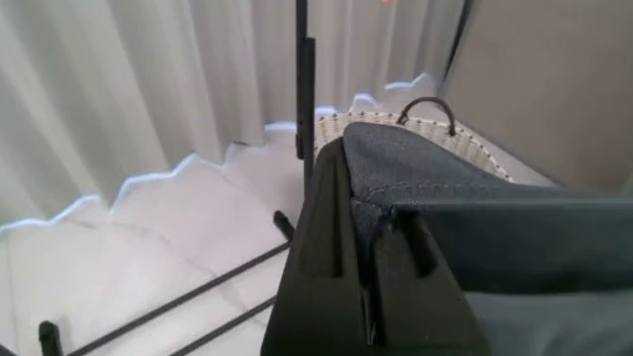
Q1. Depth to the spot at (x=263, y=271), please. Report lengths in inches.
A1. 48.9 inches

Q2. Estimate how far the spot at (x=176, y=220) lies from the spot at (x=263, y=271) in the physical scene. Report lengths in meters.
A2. 0.366 meters

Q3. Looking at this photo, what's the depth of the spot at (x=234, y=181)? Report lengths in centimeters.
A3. 150.1 centimeters

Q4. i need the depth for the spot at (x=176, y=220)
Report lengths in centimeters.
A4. 137.1 centimeters

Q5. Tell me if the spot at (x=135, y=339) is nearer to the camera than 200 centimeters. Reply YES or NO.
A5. YES

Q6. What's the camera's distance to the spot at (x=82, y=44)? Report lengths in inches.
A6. 42.6 inches

